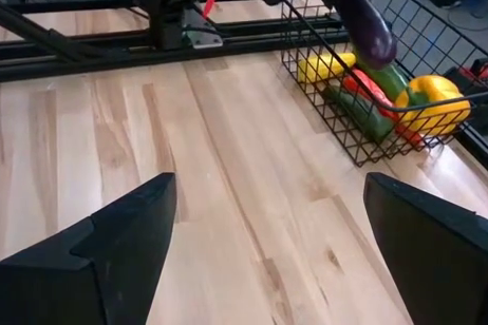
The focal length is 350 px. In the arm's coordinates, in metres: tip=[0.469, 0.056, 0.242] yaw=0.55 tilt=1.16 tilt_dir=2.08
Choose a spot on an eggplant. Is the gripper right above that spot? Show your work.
Eggplant: pixel (373, 40)
Going straight down, the gripper lands: below the picture
Gap right in the picture ≈ 0.132 m
Gap up in the picture ≈ 0.261 m
Picture right, in the arm's axes = (cos(yaw), sin(yaw)) = (cos(0.55), sin(0.55)) = (0.853, 0.523)
Picture up, in the arm's axes = (-sin(yaw), cos(yaw)) = (-0.523, 0.853)
Move = gap right × picture right + gap up × picture up = 0.132 × (0.853, 0.523) + 0.261 × (-0.523, 0.853) = (-0.024, 0.292) m
Goal = tip + move = (0.469, 0.056) + (-0.024, 0.292) = (0.445, 0.348) m
Length of the move = √((-0.024)² + 0.292²) = 0.293 m
Lined up (within 0.02 m)? 0.293 ≥ 0.02, so no
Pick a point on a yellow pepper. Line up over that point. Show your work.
Yellow pepper: pixel (434, 120)
Going straight down, the gripper lands: below the picture
Gap right in the picture ≈ 0.252 m
Gap up in the picture ≈ 0.265 m
Picture right, in the arm's axes = (cos(yaw), sin(yaw)) = (cos(0.55), sin(0.55)) = (0.853, 0.523)
Picture up, in the arm's axes = (-sin(yaw), cos(yaw)) = (-0.523, 0.853)
Move = gap right × picture right + gap up × picture up = 0.252 × (0.853, 0.523) + 0.265 × (-0.523, 0.853) = (0.076, 0.358) m
Goal = tip + move = (0.469, 0.056) + (0.076, 0.358) = (0.545, 0.414) m
Length of the move = √(0.076² + 0.358²) = 0.366 m
Lined up already (within 0.02 m)? 0.366 ≥ 0.02, so no
